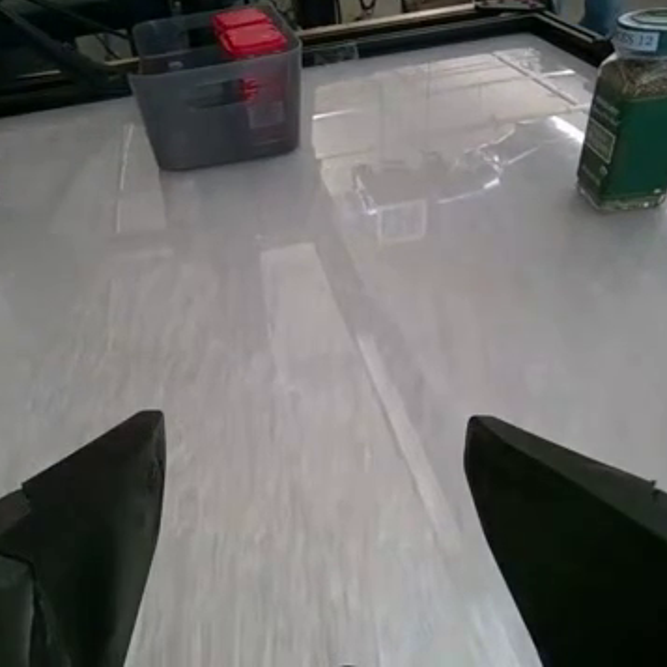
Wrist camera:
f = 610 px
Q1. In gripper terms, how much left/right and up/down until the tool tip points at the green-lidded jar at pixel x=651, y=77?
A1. Right by 0.209 m and up by 0.073 m.

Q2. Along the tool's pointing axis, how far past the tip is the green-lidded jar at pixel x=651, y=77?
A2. Roughly 0.276 m.

